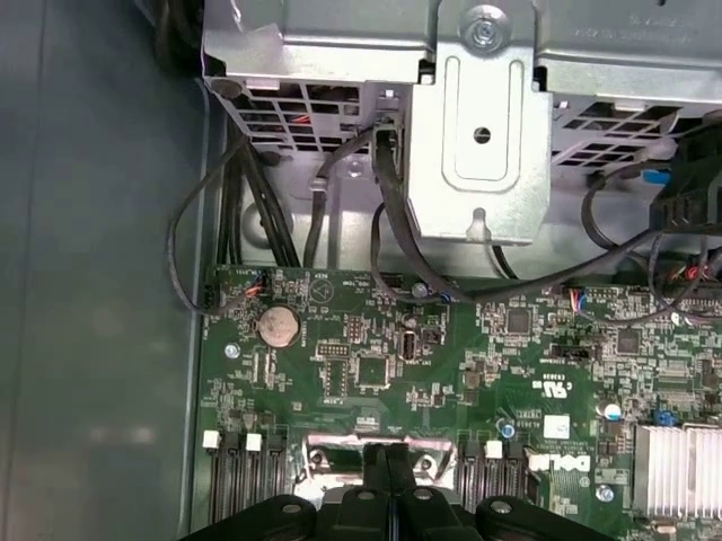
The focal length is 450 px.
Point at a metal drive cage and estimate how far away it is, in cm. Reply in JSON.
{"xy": [480, 135], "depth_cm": 15.6}
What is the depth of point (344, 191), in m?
0.25
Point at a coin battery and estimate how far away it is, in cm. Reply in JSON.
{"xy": [279, 325], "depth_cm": 22.5}
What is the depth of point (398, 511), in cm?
11.1
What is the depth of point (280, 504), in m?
0.10
